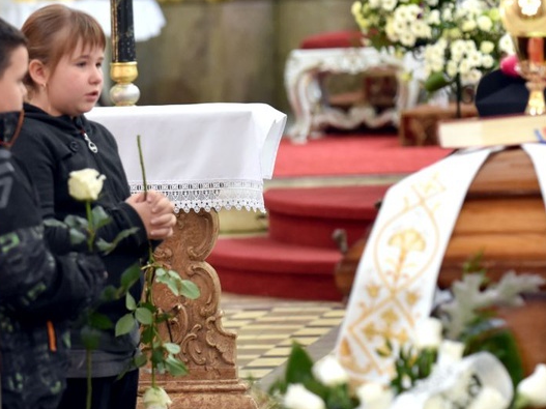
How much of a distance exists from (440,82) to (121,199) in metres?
8.57

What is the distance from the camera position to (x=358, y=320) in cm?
439

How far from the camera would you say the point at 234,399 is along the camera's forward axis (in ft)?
28.5

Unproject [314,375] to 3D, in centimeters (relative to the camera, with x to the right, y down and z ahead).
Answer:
(7, 27, 429)

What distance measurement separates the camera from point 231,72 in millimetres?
23785

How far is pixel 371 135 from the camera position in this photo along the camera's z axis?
75.2 ft

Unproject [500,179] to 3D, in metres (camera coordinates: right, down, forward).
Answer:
(0.38, -0.04, 4.49)

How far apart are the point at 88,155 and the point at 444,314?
1727 mm

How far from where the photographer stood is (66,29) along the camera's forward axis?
5.92m

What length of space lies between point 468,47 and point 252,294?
69.4 inches

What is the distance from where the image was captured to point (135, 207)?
224 inches

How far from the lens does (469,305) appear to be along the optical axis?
13.3 feet

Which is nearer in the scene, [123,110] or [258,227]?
[123,110]

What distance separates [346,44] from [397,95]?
1589 mm

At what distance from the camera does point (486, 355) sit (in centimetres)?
399

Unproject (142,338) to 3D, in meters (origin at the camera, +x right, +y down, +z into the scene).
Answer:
(-0.30, 0.31, 6.27)

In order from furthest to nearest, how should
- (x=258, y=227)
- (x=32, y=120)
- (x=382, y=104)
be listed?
(x=382, y=104) → (x=258, y=227) → (x=32, y=120)

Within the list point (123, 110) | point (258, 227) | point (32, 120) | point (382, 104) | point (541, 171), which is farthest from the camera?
point (382, 104)

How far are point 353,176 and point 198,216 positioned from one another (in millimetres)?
8559

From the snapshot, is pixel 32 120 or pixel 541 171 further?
pixel 32 120

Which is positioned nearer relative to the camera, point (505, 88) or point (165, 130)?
point (505, 88)

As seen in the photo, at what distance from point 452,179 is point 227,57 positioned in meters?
19.3

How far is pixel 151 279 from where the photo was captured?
6807mm
